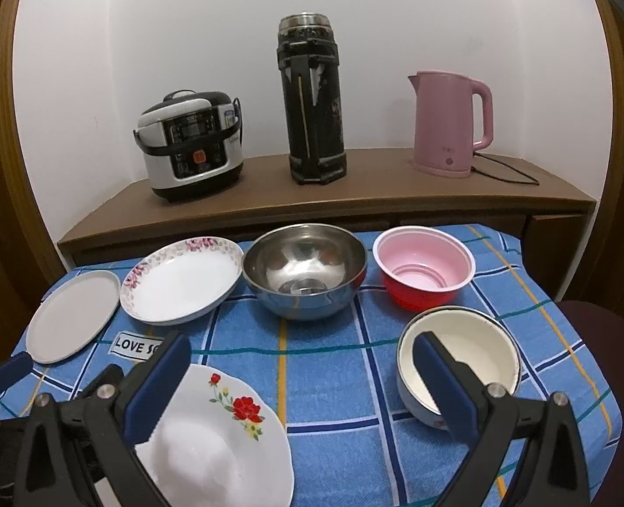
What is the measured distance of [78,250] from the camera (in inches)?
16.67

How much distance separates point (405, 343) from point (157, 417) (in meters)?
0.172

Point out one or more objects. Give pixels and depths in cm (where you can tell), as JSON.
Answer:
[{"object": "blue-white enamel bowl", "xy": [470, 351], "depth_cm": 19.7}, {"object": "dark chair seat", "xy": [605, 343]}, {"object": "tall black thermos", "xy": [313, 98], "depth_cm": 39.7}, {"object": "plain white flat plate", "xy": [74, 315], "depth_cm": 27.2}, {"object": "brown sideboard", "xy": [351, 199], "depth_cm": 41.3}, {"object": "pink-flowered deep plate", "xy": [182, 280], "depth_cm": 33.1}]

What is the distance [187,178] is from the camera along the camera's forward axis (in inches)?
17.28

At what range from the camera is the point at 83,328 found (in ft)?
0.831

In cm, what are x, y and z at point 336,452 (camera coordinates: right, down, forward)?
(1.9, 14.3, 15.5)

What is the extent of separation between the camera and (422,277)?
1.013ft

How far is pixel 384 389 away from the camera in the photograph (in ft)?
0.646

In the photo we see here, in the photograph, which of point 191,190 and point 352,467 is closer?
point 352,467

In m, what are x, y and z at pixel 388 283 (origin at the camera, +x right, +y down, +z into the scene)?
(0.076, 0.029, 0.255)

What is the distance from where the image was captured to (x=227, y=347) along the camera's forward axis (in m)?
0.243

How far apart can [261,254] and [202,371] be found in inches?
5.67

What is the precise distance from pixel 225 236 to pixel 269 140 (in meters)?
0.415

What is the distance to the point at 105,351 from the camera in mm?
227

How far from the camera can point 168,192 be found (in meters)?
0.454

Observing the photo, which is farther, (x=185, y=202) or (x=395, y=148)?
(x=395, y=148)

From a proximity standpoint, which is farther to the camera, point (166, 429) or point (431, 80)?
point (431, 80)

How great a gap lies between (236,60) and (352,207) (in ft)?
1.853
